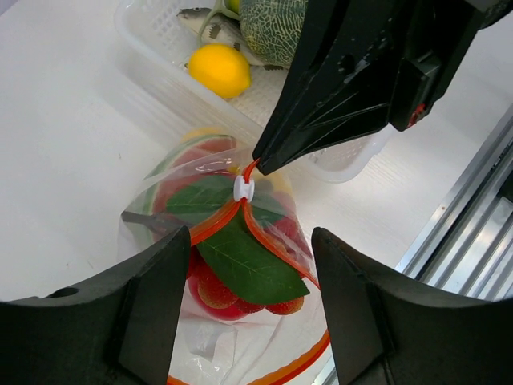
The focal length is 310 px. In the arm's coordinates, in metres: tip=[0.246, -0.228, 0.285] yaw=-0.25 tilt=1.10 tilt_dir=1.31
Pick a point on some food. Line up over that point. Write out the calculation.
Food: pixel (287, 308)
Going straight down, the gripper lands at: (253, 244)
Error right in the picture: about 0.025 m
Error up in the picture: about -0.042 m
Picture right, in the arm's axes = (cos(yaw), sin(yaw)) = (cos(-0.25), sin(-0.25)) = (0.969, -0.247)
Picture up, in the arm's axes = (-sin(yaw), cos(yaw)) = (0.247, 0.969)
Move = error right * picture right + error up * picture up = 0.025 * (0.969, -0.247) + (-0.042) * (0.247, 0.969) = (0.014, -0.047) m
Goal = tip + move = (0.246, -0.228) + (0.014, -0.047) = (0.260, -0.275) m
Distance to move = sqrt(0.014^2 + (-0.047)^2) = 0.049 m
Lined up before moving (within 0.02 m)? 0.049 >= 0.02, so no
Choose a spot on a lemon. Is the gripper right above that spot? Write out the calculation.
Lemon: pixel (218, 66)
Going straight down, the gripper lands at: (253, 244)
Error right in the picture: about -0.046 m
Error up in the picture: about 0.238 m
Picture right, in the arm's axes = (cos(yaw), sin(yaw)) = (cos(-0.25), sin(-0.25)) = (0.969, -0.247)
Picture up, in the arm's axes = (-sin(yaw), cos(yaw)) = (0.247, 0.969)
Move = error right * picture right + error up * picture up = -0.046 * (0.969, -0.247) + 0.238 * (0.247, 0.969) = (0.014, 0.242) m
Goal = tip + move = (0.246, -0.228) + (0.014, 0.242) = (0.260, 0.014) m
Distance to move = sqrt(0.014^2 + 0.242^2) = 0.242 m
Lined up (within 0.02 m)? 0.242 >= 0.02, so no
